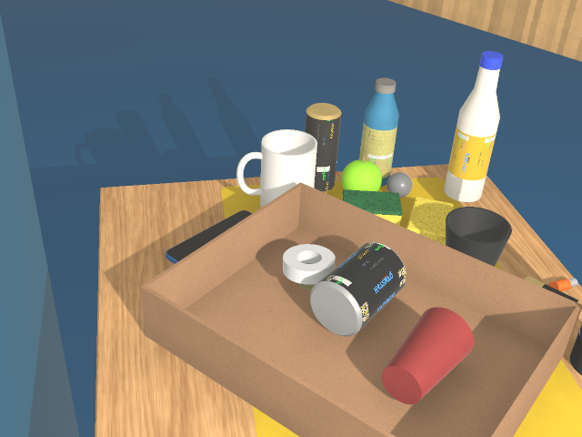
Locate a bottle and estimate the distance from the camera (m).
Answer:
(380,128), 1.071 m

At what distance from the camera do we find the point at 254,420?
73.2 centimetres

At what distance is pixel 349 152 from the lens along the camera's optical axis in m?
2.594

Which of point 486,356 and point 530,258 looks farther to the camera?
point 530,258

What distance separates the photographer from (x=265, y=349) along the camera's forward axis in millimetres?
813

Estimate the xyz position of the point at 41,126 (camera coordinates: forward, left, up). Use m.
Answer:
(2.650, 0.944, 0.349)

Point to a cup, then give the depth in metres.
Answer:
(427,354), 0.736 metres

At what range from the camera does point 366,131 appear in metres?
1.089

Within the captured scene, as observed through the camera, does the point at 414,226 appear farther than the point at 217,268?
Yes

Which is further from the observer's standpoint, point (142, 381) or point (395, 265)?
point (395, 265)

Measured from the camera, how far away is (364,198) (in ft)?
3.426

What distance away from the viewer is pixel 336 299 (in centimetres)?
80.6

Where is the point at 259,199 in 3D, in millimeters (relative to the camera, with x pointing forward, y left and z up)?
(1082, 48, 29)

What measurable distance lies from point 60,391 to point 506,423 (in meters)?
0.816

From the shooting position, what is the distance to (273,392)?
28.04 inches

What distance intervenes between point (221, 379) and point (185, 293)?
5.25 inches

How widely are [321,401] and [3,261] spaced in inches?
16.38

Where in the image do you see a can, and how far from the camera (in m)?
[357,289], 0.803 m

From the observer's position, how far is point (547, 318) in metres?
0.824

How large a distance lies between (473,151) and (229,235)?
16.16 inches
